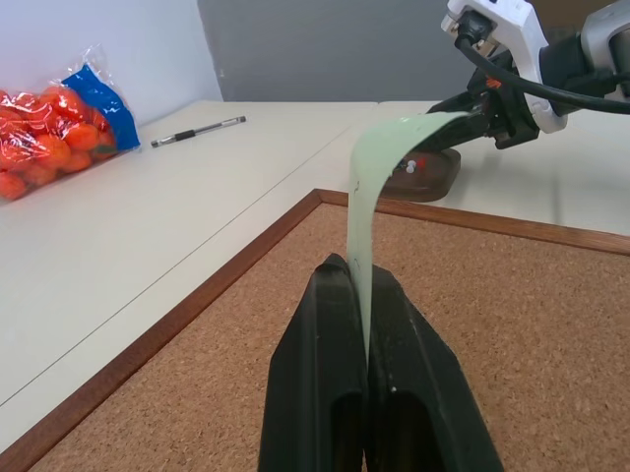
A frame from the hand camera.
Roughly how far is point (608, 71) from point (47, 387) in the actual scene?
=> Straight line: 0.374m.
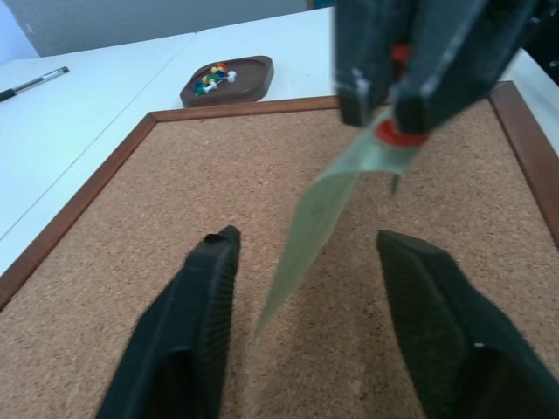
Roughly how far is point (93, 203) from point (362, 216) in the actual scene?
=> Straight line: 0.176m.
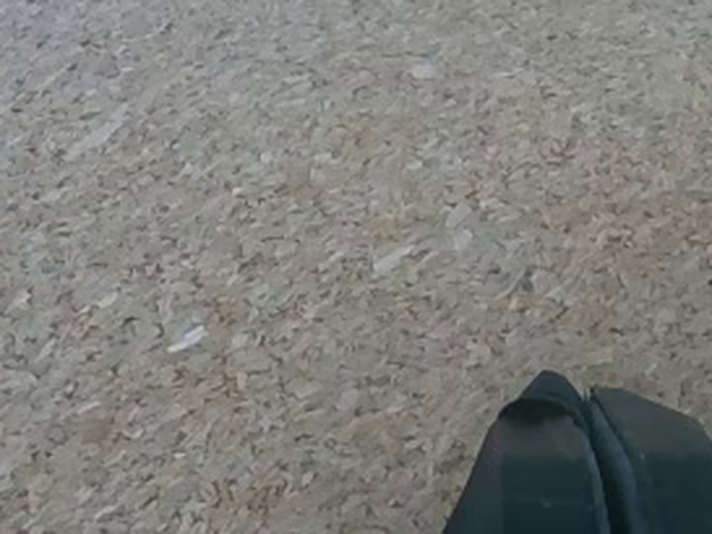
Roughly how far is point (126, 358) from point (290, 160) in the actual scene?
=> Straight line: 0.035m.
